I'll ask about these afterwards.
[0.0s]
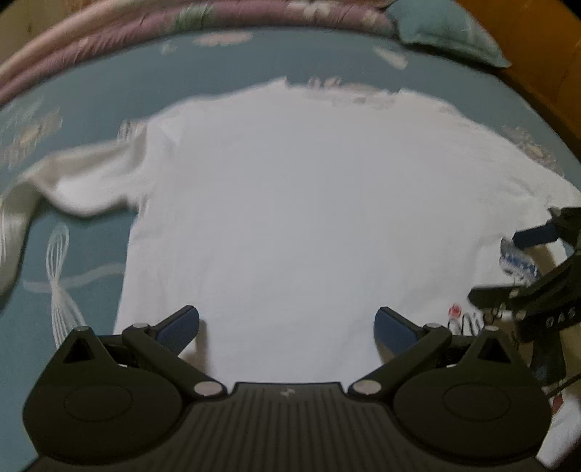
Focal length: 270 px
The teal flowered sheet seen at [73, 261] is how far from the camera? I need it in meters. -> 0.168m
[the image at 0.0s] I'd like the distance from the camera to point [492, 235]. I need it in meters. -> 0.205m
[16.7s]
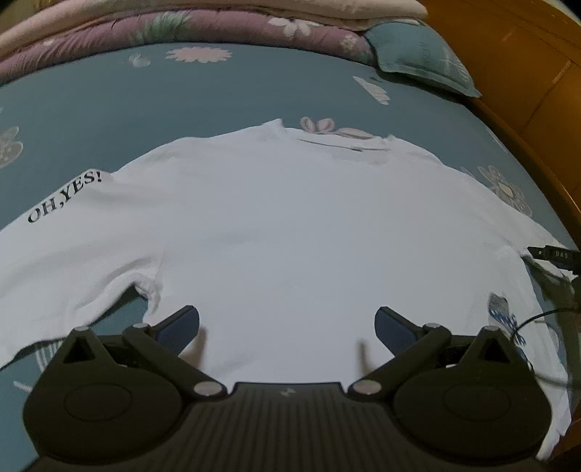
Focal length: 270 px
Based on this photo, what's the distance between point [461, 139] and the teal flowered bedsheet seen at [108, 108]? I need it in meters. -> 0.699m
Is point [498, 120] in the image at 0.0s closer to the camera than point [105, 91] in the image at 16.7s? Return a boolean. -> False
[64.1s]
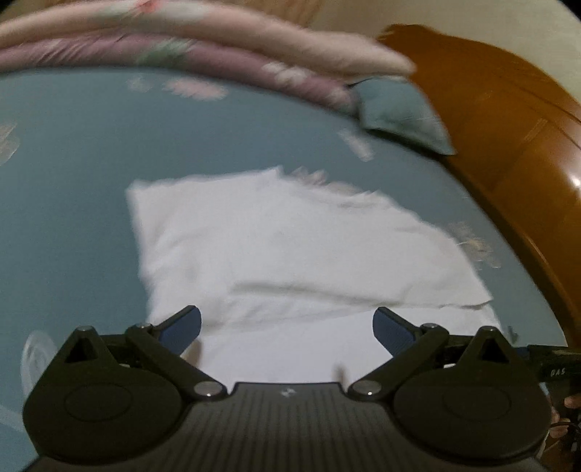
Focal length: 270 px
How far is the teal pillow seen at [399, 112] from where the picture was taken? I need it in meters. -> 0.720m
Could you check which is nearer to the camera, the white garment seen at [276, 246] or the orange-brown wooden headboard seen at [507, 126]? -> The white garment
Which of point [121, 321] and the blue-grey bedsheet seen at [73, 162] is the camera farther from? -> The blue-grey bedsheet seen at [73, 162]
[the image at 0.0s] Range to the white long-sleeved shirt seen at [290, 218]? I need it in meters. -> 0.200m
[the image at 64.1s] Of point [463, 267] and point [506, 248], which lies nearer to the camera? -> Point [463, 267]
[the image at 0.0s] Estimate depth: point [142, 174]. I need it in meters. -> 0.217m
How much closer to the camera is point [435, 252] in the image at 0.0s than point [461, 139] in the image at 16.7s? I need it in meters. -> 0.314m
